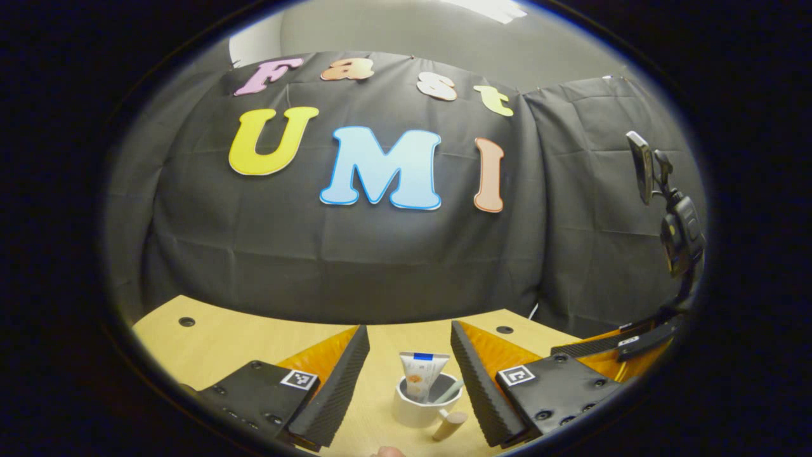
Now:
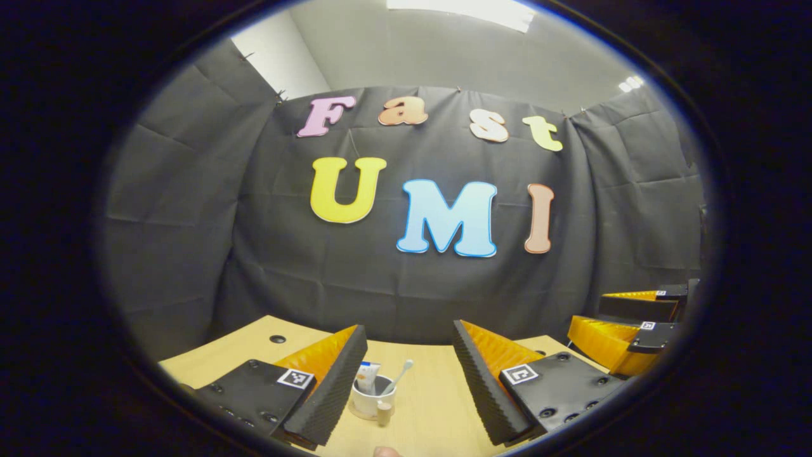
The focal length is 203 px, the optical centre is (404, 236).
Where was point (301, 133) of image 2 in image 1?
[238, 92]
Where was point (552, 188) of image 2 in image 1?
[501, 146]
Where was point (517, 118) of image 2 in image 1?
[468, 85]
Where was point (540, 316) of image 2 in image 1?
[493, 287]
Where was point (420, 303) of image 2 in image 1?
[350, 270]
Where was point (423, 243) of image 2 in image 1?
[352, 193]
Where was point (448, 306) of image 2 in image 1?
[386, 273]
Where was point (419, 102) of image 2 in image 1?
[368, 62]
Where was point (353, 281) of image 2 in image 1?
[268, 245]
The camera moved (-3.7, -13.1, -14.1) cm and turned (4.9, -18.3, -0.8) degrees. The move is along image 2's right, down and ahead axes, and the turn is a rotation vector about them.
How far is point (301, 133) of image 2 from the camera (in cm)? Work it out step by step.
In image 1: (238, 92)
Lens distortion: too large to triangulate
Depth by eye: about 90.2 cm
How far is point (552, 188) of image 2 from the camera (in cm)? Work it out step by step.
In image 1: (501, 146)
Lens distortion: too large to triangulate
Depth by eye: about 81.9 cm
